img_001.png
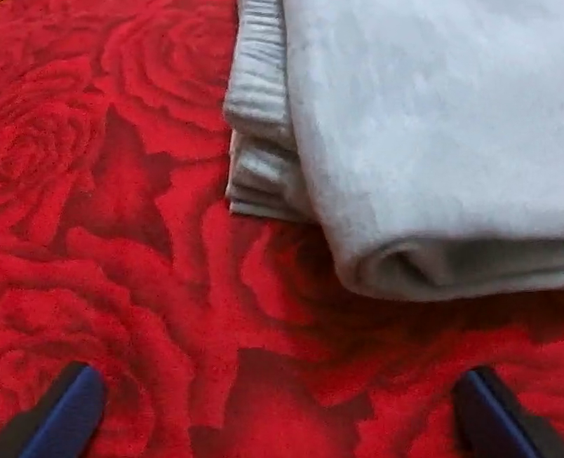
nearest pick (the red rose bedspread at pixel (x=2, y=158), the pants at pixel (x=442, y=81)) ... pants
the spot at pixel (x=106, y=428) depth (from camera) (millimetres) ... 94
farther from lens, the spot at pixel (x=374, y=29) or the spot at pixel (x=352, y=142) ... spot at pixel (x=374, y=29)
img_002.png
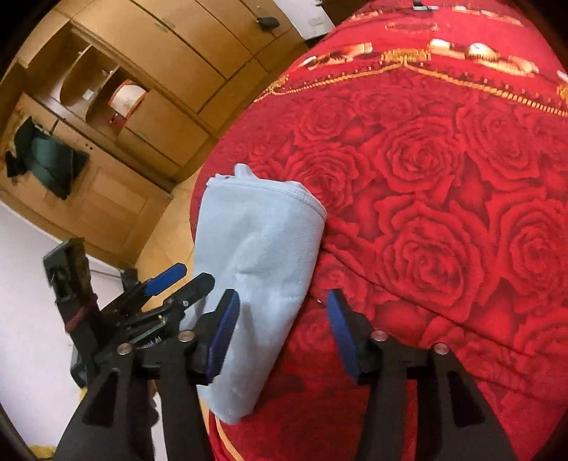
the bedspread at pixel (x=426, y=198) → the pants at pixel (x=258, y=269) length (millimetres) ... 126
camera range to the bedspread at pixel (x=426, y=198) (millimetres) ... 125
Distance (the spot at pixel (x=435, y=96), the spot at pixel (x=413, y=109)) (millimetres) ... 36
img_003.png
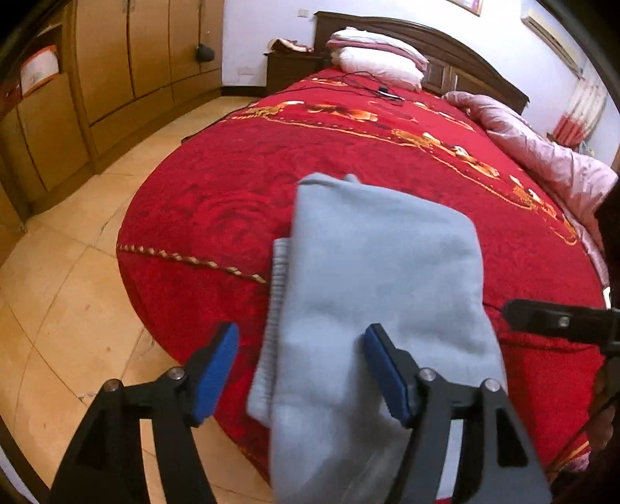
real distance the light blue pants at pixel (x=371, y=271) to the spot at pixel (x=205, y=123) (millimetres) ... 1866
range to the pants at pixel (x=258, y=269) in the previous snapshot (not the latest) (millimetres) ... 148
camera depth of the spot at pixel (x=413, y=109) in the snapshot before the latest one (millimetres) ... 158
